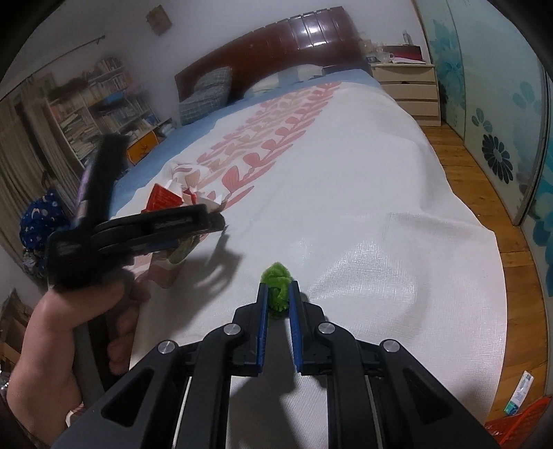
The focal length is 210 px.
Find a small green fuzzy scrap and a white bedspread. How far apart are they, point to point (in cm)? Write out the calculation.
Small green fuzzy scrap: pixel (276, 283), depth ~ 12.0 cm
White bedspread: pixel (363, 214), depth ~ 14.8 cm
Offset in the image plane ~ 7.7 cm
Depth offset = 14.8 - 12.0 = 2.8 cm
Total distance = sqrt(offset in the image plane**2 + depth offset**2) = sqrt(7.7**2 + 2.8**2) = 8.2 cm
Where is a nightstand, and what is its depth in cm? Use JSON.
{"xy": [408, 86], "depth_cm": 102.7}
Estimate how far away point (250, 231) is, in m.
0.20
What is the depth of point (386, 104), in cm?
37.6
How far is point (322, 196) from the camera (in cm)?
19.0
